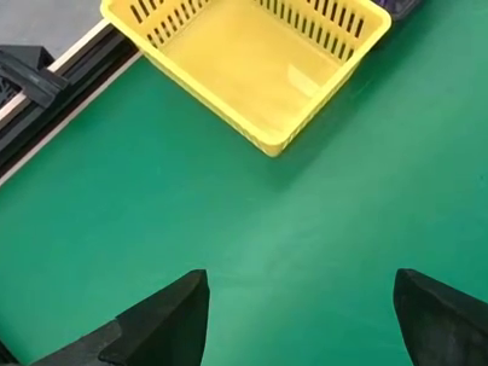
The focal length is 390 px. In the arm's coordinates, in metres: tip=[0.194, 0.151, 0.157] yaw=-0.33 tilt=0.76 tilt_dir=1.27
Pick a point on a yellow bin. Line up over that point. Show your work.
Yellow bin: at (251, 54)
Going straight down, the gripper lands at: (289, 343)
Offset right in the image: about -0.023 m
Offset up in the image: about 0.197 m
Image right, in the arm's axes = (cos(yaw), sin(yaw)) = (cos(-0.33), sin(-0.33)) = (0.946, -0.324)
Image up, in the arm's axes = (-sin(yaw), cos(yaw)) = (0.324, 0.946)
Move = offset right * image right + offset up * image up = -0.023 * (0.946, -0.324) + 0.197 * (0.324, 0.946) = (0.042, 0.194) m
Target = tip + move = (0.194, 0.151) + (0.042, 0.194) = (0.236, 0.345) m
Distance to move = sqrt(0.042^2 + 0.194^2) = 0.198 m
Lined up before moving (within 0.02 m)? 0.198 >= 0.02, so no
